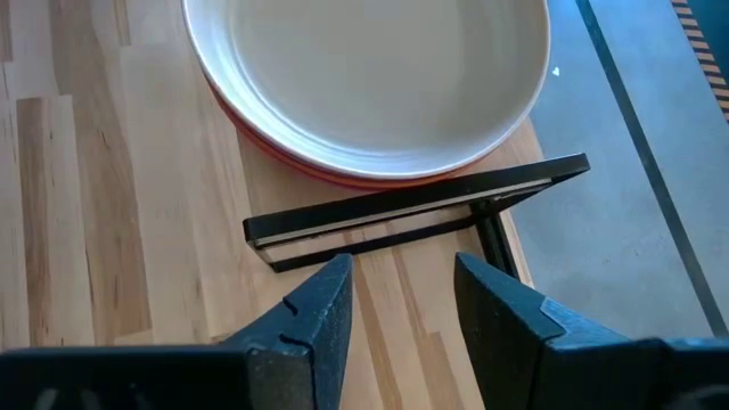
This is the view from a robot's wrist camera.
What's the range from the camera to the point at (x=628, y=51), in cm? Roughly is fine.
171 cm
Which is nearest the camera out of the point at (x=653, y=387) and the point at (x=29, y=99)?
the point at (x=653, y=387)
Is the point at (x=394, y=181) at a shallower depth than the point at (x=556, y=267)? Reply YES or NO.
YES
